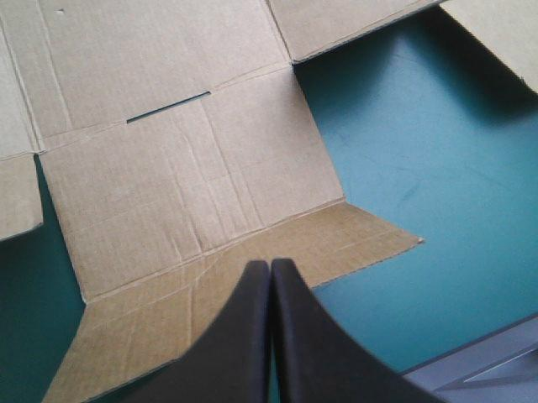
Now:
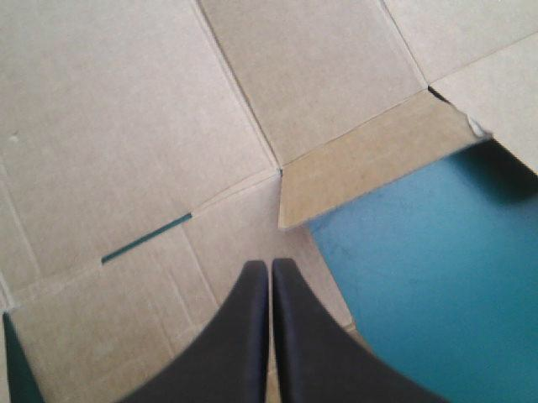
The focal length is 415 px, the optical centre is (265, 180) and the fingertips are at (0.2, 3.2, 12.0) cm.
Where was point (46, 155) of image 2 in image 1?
[87, 29]
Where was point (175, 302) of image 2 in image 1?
[189, 161]
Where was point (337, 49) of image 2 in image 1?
out of view
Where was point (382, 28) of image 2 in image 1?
out of view
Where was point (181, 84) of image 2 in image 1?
out of view
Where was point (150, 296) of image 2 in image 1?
[167, 153]
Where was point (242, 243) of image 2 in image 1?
[253, 120]
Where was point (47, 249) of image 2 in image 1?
[79, 107]
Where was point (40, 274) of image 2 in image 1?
[71, 126]
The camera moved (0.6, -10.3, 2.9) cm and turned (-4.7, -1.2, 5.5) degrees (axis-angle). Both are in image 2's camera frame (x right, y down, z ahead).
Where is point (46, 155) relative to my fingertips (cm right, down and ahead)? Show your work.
Match in image 1: (87, 29)
Lens distortion: small
Corrected for the turn = (87, 29) rotated by (4.7, 1.2, -5.5) degrees = (76, 9)
Parallax in y = 9 - 155 = -146 px
Pixels from centre = 9 - 180 = -171 px
Depth = (focal length * move down - pixels from centre * move ahead) / parallax = (415 * (-10.3) - (-171) * 2.9) / (-146) = (-4274.5 - (-495.9)) / (-146) = -3778.6 / (-146) = 25.9 cm
Right of the camera = (x - centre x) * depth / focal length = (46 - 265) * 25.9 / 415 = -13.7 cm
Down from the camera = (y - centre y) * depth / focal length = (155 - 180) * 25.9 / 415 = -1.6 cm
From the fingertips = (right, down, depth) - fingertips = (-13.7, -1.6, 25.9) - (0.2, 3.2, 12.0) = (-13.9, -4.8, 13.9) cm
Between the fingers? no
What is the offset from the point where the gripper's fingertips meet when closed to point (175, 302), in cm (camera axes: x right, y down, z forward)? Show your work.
Match in image 1: (189, 161)
Lens distortion: small
Corrected for the turn = (189, 161) rotated by (4.7, 1.2, -5.5) degrees = (194, 134)
Parallax in y = 134 - 302 = -168 px
Pixels from centre = 134 - 180 = -46 px
Depth = (focal length * move down - pixels from centre * move ahead) / parallax = (415 * (-10.3) - (-46) * 2.9) / (-168) = (-4274.5 - (-133.4)) / (-168) = -4141.1 / (-168) = 24.6 cm
Right of the camera = (x - centre x) * depth / focal length = (175 - 265) * 24.6 / 415 = -5.3 cm
Down from the camera = (y - centre y) * depth / focal length = (302 - 180) * 24.6 / 415 = 7.2 cm
From the fingertips = (right, down, depth) - fingertips = (-5.3, 7.2, 24.6) - (0.2, 3.2, 12.0) = (-5.5, 4.0, 12.6) cm
Between the fingers? no
